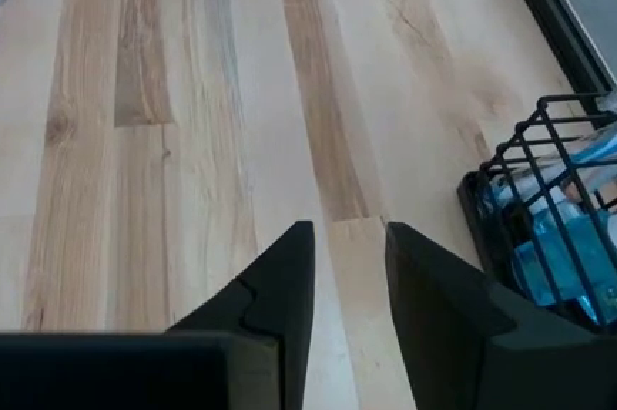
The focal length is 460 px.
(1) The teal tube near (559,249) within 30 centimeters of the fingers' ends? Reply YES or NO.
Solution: YES
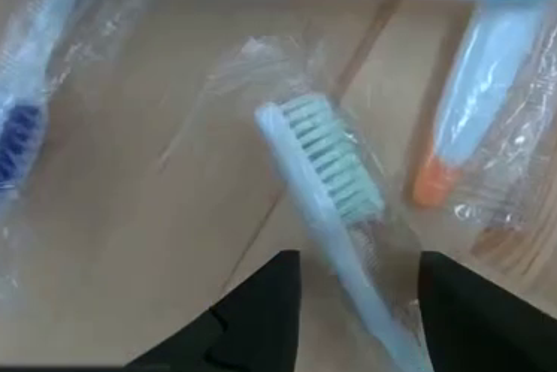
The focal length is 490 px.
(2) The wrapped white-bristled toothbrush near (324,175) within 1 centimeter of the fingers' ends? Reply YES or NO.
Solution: NO
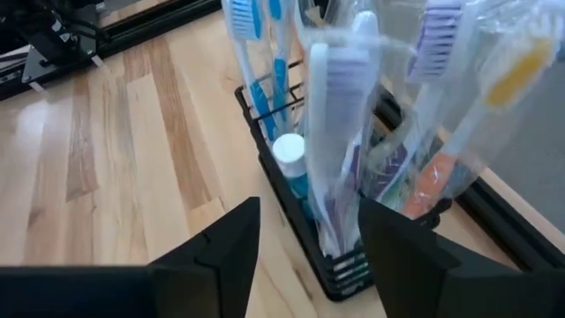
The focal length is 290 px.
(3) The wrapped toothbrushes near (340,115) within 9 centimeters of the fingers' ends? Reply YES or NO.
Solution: YES
